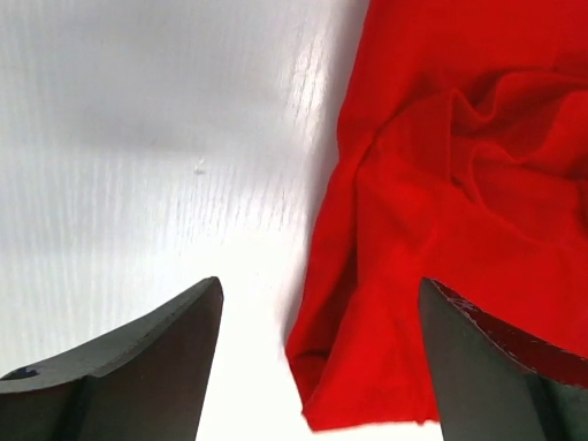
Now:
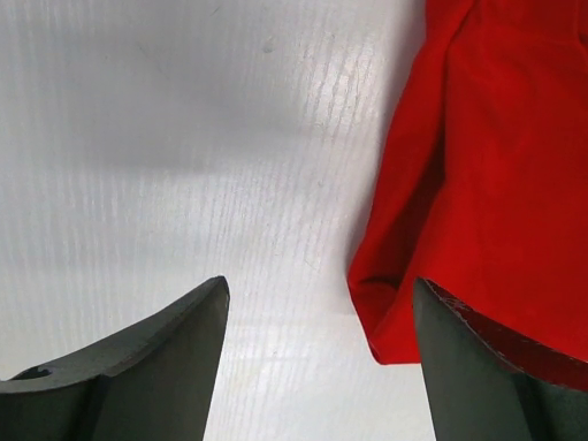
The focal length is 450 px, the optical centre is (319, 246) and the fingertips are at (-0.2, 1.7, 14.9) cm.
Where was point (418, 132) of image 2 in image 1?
[335, 239]
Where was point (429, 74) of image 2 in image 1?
[343, 190]
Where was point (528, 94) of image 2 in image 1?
[430, 204]
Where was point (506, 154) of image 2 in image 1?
[415, 253]
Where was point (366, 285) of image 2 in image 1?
[301, 358]
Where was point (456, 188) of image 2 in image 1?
[368, 288]
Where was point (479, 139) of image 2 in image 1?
[387, 246]
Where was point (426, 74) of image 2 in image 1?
[339, 192]
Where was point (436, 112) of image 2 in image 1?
[349, 223]
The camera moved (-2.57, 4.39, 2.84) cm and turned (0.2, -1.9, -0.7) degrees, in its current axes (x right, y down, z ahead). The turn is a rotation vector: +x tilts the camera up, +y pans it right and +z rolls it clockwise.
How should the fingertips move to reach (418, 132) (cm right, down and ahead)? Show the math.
Same point in image 1: (335, 239)
Lens distortion: small
Without the rotation = (335, 239) rotated by (-0.2, 1.9, 0.7) degrees = (350, 241)
Shift in y = 241 - 132 = 109 px
Pixels from centre = 241 - 246 = -5 px
Depth = (focal length * move down - pixels from centre * move ahead) / shift = (450 * 4.39 - (-5) * 2.84) / 109 = (1975.5 - (-14.2)) / 109 = 1989.7 / 109 = 18.3 cm
Right of the camera = (x - centre x) * depth / focal length = (418 - 319) * 18.3 / 450 = 4.0 cm
Down from the camera = (y - centre y) * depth / focal length = (132 - 246) * 18.3 / 450 = -4.6 cm
Offset = (right, down, depth) - fingertips = (4.0, -4.6, 18.3) - (-0.2, 1.7, 14.9) = (4.2, -6.3, 3.4) cm
Between the fingers? no
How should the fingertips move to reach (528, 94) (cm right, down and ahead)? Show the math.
Same point in image 1: (430, 204)
Lens distortion: small
Without the rotation = (430, 204) rotated by (-0.2, 1.9, 0.7) degrees = (446, 207)
Shift in y = 207 - 94 = 113 px
Pixels from centre = 207 - 246 = -39 px
Depth = (focal length * move down - pixels from centre * move ahead) / shift = (450 * 4.39 - (-39) * 2.84) / 113 = (1975.5 - (-110.76)) / 113 = 2086.26 / 113 = 18.5 cm
Right of the camera: about 8.8 cm
Down from the camera: about -6.4 cm
Offset = (right, down, depth) - fingertips = (8.8, -6.4, 18.5) - (-0.2, 1.7, 14.9) = (9.0, -8.1, 3.6) cm
Between the fingers? no
